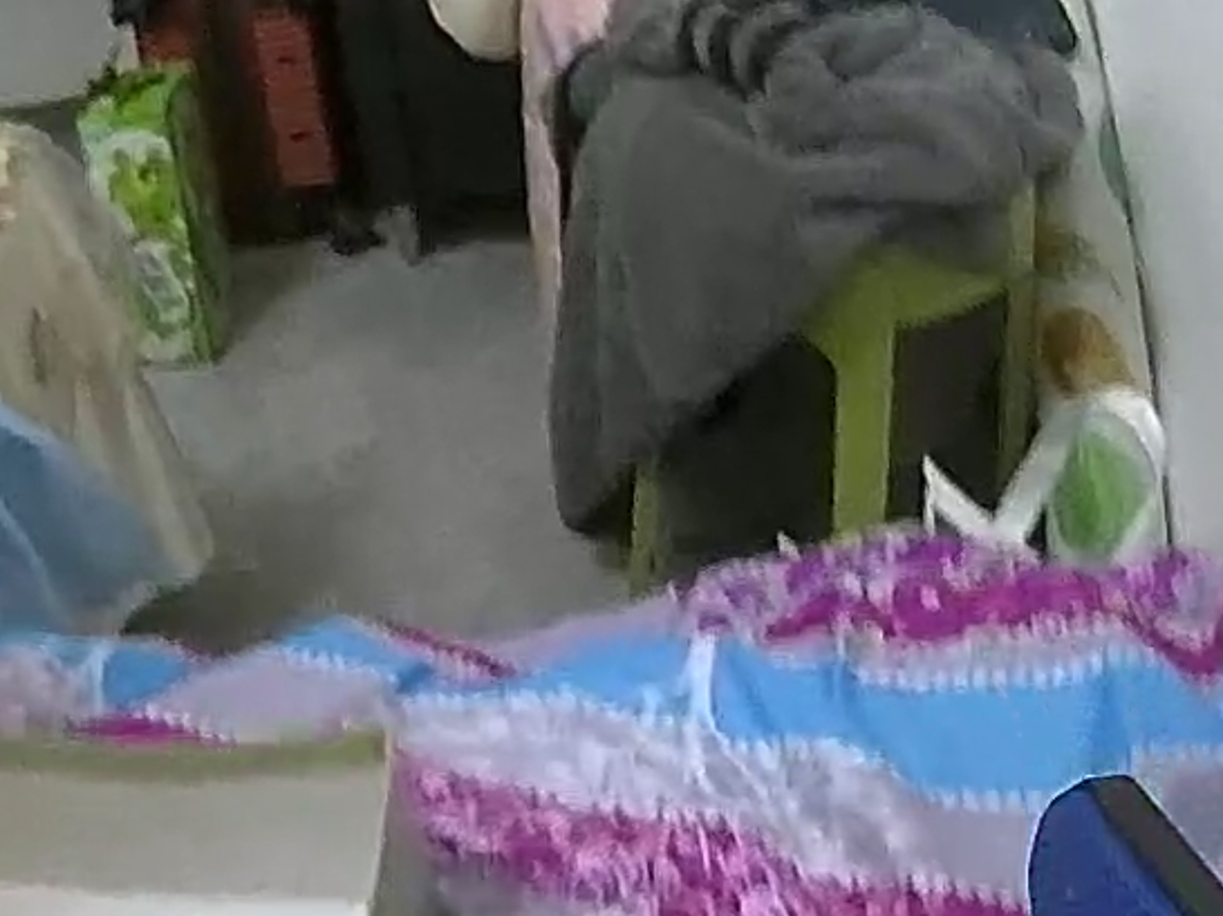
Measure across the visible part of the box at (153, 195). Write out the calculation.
Actual span ≈ 36.9 cm
Edge pixels: (132, 69), (183, 365)
Span in the image = √((183 - 132)² + (365 - 69)²) = 300 px
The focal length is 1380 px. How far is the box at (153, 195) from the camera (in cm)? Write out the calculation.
Distance from the camera = focal length × actual span / span in the image = 1380 × 36.9 / 300 = 169.7 cm
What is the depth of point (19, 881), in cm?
54.3
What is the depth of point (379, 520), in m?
1.407
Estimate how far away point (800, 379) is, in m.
1.038
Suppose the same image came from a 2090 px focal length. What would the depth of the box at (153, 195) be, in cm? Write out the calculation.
Distance from the camera = focal length × actual span / span in the image = 2090 × 36.9 / 300 = 257.1 cm
